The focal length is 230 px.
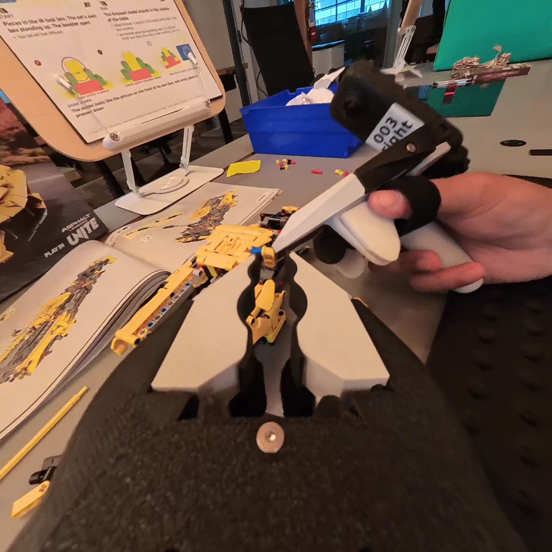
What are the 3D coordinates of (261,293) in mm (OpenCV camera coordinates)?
(-12, 14, 195)

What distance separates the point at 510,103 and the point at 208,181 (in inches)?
29.59

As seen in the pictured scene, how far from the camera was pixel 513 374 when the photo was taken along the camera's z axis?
145 mm

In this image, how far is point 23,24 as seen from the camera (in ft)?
0.994

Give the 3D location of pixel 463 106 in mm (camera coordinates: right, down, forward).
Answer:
(488, -441, 603)

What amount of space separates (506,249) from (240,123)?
4.582m

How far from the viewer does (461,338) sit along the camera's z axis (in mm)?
168

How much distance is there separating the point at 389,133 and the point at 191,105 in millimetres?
396

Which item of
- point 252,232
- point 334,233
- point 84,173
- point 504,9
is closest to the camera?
point 334,233

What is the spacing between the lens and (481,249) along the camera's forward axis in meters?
0.170

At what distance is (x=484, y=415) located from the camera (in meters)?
0.134

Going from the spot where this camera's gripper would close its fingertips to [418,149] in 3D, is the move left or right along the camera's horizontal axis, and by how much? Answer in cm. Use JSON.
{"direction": "right", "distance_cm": 8.4}

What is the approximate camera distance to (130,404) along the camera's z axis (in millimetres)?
59

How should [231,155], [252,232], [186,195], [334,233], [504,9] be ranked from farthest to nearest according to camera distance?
[504,9] → [231,155] → [186,195] → [252,232] → [334,233]

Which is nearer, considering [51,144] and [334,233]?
[334,233]

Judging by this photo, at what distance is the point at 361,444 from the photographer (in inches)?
1.92

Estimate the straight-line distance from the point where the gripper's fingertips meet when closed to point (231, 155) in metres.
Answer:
0.606

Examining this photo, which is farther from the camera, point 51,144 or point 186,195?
point 186,195

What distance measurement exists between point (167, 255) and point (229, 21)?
2.385ft

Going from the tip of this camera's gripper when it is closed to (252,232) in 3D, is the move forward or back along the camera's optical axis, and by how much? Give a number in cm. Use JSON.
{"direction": "forward", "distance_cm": 7.4}

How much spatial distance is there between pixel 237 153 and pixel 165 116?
26.5 cm

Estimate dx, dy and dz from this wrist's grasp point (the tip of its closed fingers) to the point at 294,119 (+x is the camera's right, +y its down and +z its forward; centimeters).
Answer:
(3.9, -31.8, 34.0)

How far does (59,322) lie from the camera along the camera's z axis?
10.38 inches

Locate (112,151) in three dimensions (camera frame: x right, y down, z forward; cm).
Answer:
(-26.3, -20.0, 37.2)

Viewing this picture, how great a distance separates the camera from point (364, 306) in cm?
9.2

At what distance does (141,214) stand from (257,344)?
15.85 inches

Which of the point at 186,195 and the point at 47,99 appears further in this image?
the point at 186,195
